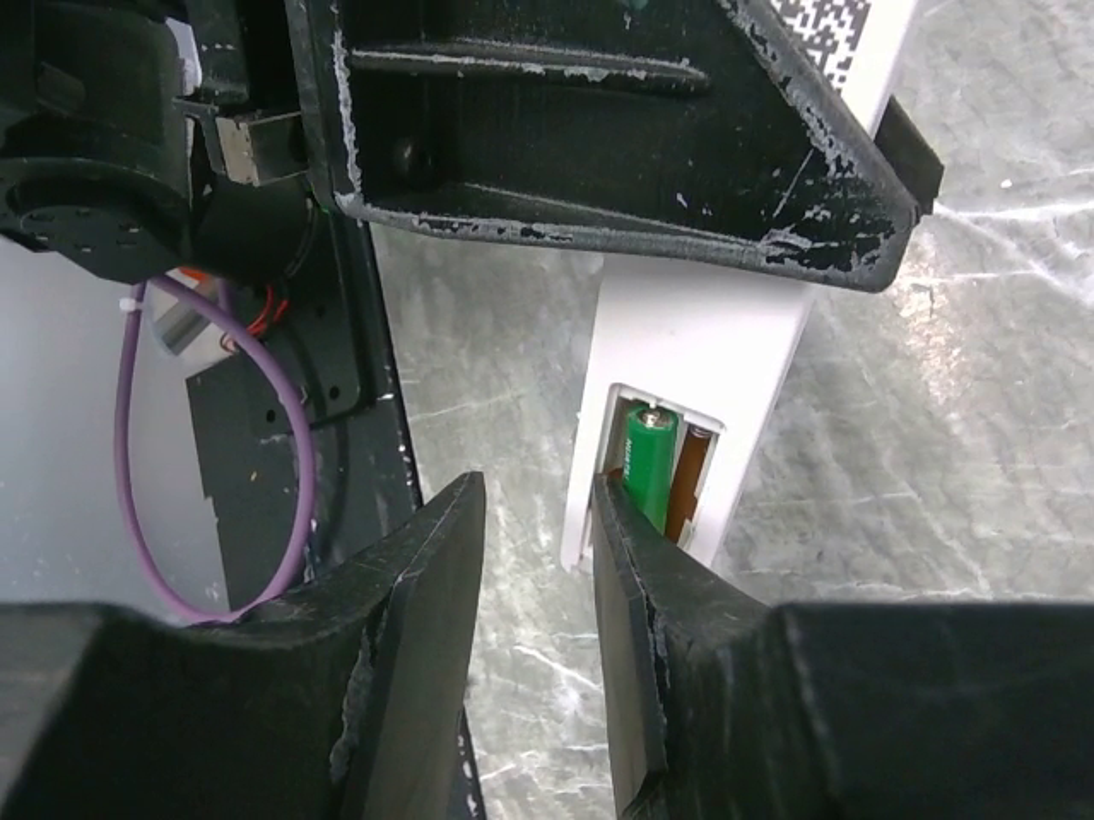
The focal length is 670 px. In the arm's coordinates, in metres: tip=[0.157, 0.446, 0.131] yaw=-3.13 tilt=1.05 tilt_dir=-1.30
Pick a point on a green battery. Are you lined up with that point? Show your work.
Green battery: pixel (652, 426)
Spot straight below the gripper: (672, 487)
Error right in the picture ≈ 0.030 m, after correcting for the viewing angle (in raw pixels, the point is left of the landing spot)
Error up in the picture ≈ 0.013 m
Picture right, in the arm's axes = (cos(yaw), sin(yaw)) = (cos(-3.13), sin(-3.13)) = (-1.000, -0.012)
Picture up, in the arm's axes = (-sin(yaw), cos(yaw)) = (0.012, -1.000)
Move = error right × picture right + error up × picture up = 0.030 × (-1.000, -0.012) + 0.013 × (0.012, -1.000) = (-0.030, -0.013) m
Target = tip + move = (0.157, 0.446) + (-0.030, -0.013) = (0.127, 0.433) m
Length of the move = √((-0.030)² + (-0.013)²) = 0.033 m
Lined up (within 0.02 m)? 0.033 ≥ 0.02, so no
